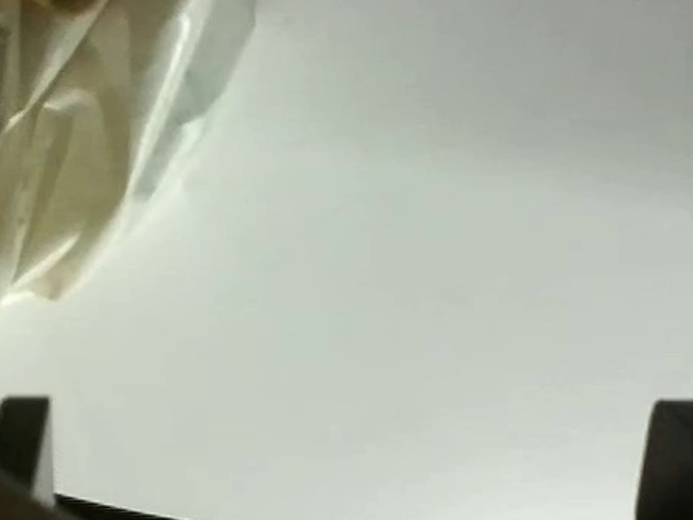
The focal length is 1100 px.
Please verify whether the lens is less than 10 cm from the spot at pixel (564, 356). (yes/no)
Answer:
No.
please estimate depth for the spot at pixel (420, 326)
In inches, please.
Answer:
10 in.
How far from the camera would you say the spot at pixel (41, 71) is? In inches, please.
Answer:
8 in.
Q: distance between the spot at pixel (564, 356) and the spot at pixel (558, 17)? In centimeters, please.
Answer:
8 cm.
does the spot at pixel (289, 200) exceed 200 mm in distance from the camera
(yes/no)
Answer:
Yes.
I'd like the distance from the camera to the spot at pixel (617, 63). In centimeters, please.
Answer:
21 cm.
